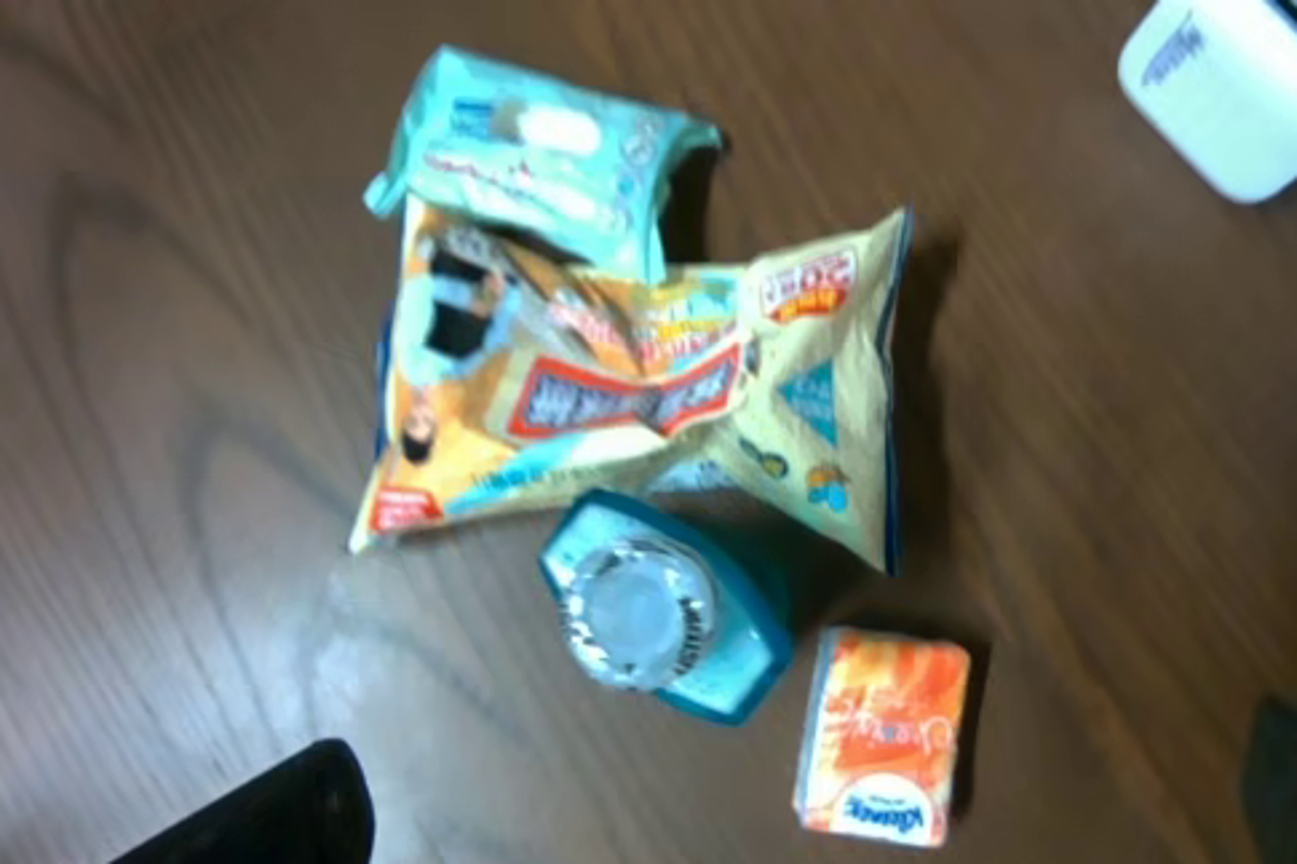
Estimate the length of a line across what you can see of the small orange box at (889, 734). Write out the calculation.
True size ≈ 7.4 cm
Opposite edges: (875, 842), (902, 635)
Apparent size = √((902 − 875)² + (842 − 635)²) = 209 px
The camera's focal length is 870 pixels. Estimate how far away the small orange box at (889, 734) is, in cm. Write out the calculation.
Distance = focal length × true size / apparent size = 870 × 7.4 / 209 = 30.8 cm
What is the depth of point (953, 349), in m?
0.360
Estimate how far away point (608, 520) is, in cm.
20.9
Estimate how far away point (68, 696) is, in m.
0.333
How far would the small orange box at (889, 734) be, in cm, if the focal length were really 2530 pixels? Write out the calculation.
Distance = focal length × true size / apparent size = 2530 × 7.4 / 209 = 89.6 cm
